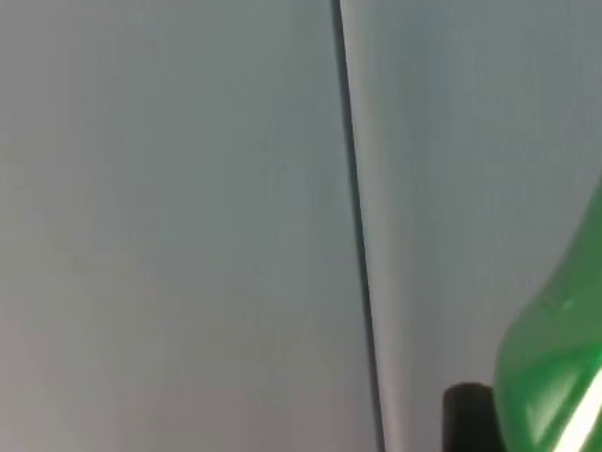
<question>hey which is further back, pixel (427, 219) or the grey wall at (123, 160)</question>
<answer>The grey wall at (123, 160), I'd say.</answer>
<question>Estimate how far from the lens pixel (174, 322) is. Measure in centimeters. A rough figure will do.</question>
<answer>About 34 cm.</answer>
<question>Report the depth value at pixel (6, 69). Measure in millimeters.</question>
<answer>342 mm.</answer>
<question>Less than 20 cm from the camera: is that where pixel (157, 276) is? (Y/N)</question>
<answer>N</answer>
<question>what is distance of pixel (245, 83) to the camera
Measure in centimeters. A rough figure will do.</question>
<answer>Roughly 29 cm from the viewpoint.</answer>
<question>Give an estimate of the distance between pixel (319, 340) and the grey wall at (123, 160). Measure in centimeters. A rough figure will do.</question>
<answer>Roughly 10 cm in a straight line.</answer>
